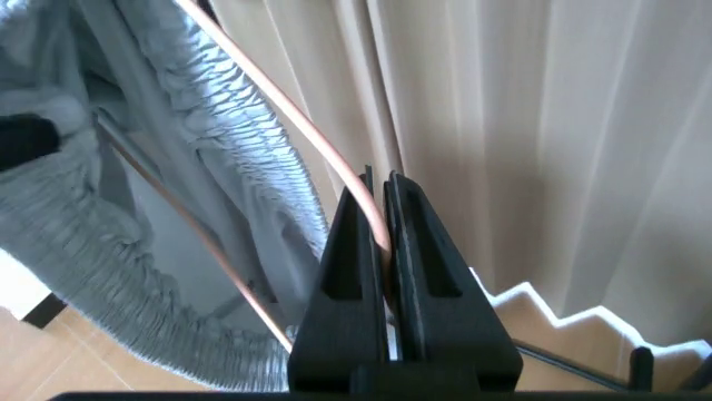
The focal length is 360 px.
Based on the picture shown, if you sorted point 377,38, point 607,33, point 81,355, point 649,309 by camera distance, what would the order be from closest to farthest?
point 607,33 < point 377,38 < point 649,309 < point 81,355

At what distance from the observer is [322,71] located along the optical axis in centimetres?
74.6

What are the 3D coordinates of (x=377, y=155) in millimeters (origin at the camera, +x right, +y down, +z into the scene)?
(50, -99, 796)

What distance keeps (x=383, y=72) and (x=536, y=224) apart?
48.3cm

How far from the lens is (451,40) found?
56.4 cm

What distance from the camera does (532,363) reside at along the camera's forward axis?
949mm

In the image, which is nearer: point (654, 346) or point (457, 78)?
point (457, 78)

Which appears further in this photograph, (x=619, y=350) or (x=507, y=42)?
(x=619, y=350)

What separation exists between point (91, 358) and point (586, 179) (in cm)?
160.0

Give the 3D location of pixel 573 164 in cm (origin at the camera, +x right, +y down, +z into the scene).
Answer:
(38.1, -6.3, 62.8)

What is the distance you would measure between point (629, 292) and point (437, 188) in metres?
0.507

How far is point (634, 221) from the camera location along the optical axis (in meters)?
0.712

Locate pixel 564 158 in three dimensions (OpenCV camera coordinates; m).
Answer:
(0.370, -0.073, 0.637)

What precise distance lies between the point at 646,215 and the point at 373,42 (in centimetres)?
60.9

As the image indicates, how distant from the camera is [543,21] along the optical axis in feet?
1.692

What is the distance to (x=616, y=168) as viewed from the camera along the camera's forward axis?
1.992 feet

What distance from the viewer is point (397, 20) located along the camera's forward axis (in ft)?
1.936

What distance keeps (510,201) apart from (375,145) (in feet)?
1.052

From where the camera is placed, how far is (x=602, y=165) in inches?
23.51

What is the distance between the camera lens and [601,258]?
0.802 m

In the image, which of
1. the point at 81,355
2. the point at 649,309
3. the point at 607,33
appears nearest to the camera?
the point at 607,33

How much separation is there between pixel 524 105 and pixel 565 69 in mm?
102

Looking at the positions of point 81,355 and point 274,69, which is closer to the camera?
point 274,69
